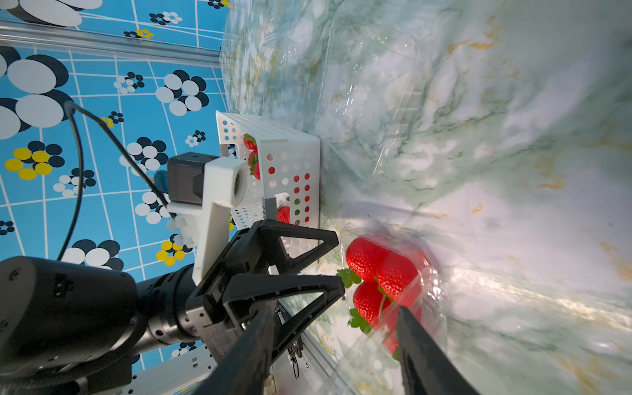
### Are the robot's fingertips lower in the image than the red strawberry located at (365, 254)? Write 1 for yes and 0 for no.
1

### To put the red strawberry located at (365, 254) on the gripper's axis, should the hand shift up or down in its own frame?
down

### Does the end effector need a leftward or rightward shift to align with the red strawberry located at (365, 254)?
right

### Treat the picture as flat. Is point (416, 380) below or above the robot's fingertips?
below

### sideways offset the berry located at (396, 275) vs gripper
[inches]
right 2.2 in

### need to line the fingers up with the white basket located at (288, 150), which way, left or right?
left

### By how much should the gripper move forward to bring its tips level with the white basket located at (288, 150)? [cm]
approximately 19.2 cm

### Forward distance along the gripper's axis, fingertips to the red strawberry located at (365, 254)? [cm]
approximately 10.3 cm

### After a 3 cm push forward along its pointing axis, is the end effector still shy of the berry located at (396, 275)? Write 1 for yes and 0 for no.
1

